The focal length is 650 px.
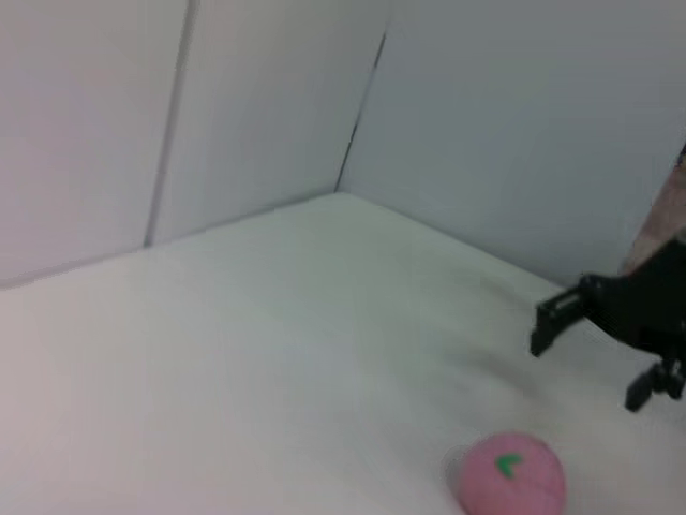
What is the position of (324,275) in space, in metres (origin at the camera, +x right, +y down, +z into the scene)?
(-0.011, 0.015, 0.638)

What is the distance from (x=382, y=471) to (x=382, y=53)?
0.60 meters

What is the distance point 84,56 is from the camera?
0.44 meters

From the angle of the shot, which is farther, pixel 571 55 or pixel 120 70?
pixel 571 55

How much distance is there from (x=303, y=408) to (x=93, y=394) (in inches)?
5.25

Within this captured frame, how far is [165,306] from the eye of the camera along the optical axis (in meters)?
0.50

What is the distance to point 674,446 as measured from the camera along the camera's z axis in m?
0.54

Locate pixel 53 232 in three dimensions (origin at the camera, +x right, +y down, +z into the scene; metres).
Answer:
(-0.205, -0.020, 0.479)

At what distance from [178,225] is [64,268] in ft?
0.42

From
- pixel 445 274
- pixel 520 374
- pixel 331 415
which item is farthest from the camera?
pixel 445 274

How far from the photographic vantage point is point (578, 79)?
0.77 meters

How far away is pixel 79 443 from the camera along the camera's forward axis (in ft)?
1.17

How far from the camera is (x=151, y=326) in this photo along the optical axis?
47.5 centimetres

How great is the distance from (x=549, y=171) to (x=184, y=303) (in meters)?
0.50

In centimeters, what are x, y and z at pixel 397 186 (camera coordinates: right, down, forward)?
(8.3, -10.1, 88.6)

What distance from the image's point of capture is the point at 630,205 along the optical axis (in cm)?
78.0

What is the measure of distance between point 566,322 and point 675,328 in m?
0.07

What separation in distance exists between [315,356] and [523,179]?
43.9 cm

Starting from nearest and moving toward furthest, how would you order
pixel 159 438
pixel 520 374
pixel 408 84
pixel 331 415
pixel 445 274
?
pixel 159 438 < pixel 331 415 < pixel 520 374 < pixel 445 274 < pixel 408 84

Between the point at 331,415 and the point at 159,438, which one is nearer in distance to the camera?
the point at 159,438

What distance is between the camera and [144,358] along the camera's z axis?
438mm

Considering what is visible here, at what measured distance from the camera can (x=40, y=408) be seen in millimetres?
372
